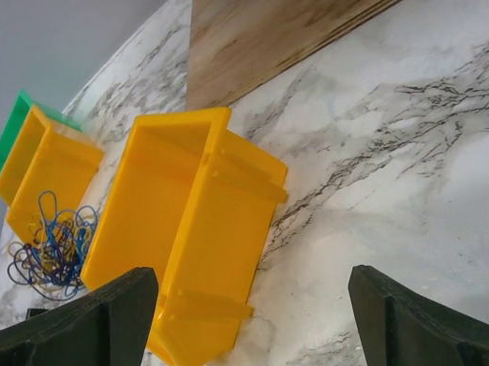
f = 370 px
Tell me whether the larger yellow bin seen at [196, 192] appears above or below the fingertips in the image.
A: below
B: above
B
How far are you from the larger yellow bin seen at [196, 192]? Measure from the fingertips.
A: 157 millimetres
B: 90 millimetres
B
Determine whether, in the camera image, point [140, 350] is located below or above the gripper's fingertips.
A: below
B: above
A
